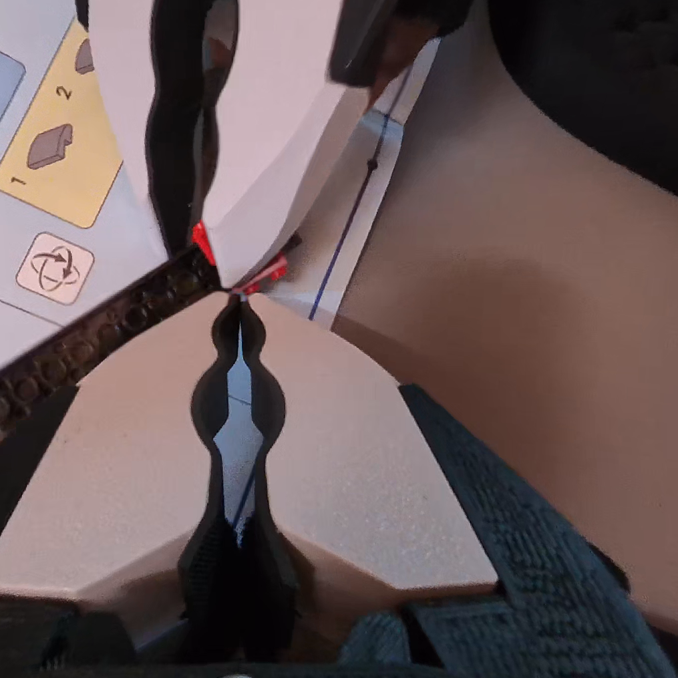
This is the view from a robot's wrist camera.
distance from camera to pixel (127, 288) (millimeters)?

Approx. 133 mm

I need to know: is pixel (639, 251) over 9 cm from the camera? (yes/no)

Yes

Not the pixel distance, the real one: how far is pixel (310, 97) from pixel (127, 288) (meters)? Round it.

Approx. 0.07 m

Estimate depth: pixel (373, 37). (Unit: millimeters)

Approx. 93 mm

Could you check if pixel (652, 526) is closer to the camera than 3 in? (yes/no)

No

